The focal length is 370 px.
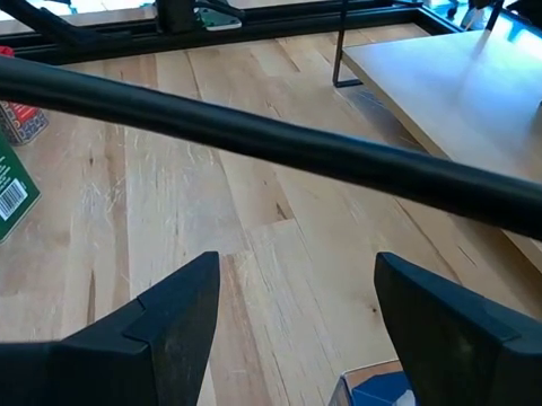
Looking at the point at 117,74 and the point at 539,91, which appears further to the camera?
the point at 117,74

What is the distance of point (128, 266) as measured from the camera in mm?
262

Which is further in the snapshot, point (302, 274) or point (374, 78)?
point (374, 78)

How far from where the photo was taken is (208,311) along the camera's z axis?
0.090 metres

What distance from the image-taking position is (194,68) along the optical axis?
1.552ft

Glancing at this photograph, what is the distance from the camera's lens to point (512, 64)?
15.17 inches

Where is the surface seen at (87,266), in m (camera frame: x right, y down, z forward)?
(-0.133, 0.046, 0.261)

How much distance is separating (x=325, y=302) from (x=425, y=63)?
0.936 ft

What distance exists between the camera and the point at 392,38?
541mm

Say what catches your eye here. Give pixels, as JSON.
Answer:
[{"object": "black bar", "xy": [237, 125]}]

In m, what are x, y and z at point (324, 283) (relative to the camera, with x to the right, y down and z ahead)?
(0.037, 0.056, 0.254)

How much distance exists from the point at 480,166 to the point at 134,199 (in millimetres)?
276

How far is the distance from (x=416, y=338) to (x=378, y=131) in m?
0.326

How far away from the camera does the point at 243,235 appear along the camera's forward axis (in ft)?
0.927

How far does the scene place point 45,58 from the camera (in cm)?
47.6

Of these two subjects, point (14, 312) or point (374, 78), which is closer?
point (14, 312)

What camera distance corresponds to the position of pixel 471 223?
0.293 meters

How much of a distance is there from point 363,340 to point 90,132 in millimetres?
328
